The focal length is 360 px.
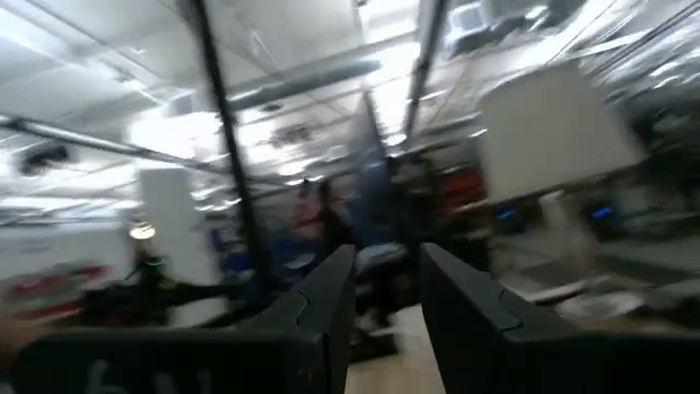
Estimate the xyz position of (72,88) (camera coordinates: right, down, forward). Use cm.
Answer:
(-237.6, -94.1, 296.1)

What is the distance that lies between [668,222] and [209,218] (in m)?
5.170

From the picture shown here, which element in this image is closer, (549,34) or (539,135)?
(539,135)

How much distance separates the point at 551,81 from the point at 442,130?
4.191 m

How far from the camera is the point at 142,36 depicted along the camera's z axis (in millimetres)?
2709

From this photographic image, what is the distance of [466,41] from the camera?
3.448m

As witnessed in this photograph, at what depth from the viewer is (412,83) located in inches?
151.47

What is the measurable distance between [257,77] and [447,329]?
372.1cm

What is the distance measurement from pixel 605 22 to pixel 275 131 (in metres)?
3.785

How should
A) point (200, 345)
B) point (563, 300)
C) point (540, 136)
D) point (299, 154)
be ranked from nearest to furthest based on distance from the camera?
point (200, 345), point (540, 136), point (563, 300), point (299, 154)

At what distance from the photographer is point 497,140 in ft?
2.156

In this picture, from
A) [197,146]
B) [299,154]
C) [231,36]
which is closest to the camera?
[231,36]

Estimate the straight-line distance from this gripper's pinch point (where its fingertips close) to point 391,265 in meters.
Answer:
1.220

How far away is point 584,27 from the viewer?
3.586 meters

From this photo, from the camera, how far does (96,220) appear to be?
394.2 cm

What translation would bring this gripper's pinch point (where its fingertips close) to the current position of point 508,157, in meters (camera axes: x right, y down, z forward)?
(0.272, -0.095, 0.532)

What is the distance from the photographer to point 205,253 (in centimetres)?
362.4

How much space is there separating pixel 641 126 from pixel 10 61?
6237 mm

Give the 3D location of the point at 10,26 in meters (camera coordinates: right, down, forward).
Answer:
(-2.343, -1.178, 2.402)

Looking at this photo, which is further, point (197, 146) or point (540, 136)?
point (197, 146)

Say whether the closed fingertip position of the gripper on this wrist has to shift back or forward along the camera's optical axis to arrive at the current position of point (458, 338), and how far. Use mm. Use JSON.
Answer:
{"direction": "back", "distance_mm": 36}

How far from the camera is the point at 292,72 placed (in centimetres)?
349.4

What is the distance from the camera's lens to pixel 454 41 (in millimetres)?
3419

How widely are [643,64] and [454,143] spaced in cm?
234.1

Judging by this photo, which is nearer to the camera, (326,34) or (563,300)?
(563,300)

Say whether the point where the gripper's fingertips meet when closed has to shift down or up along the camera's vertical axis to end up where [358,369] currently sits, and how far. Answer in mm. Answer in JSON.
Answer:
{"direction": "down", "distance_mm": 326}

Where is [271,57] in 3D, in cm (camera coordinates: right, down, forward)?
(-77.1, -134.8, 335.1)
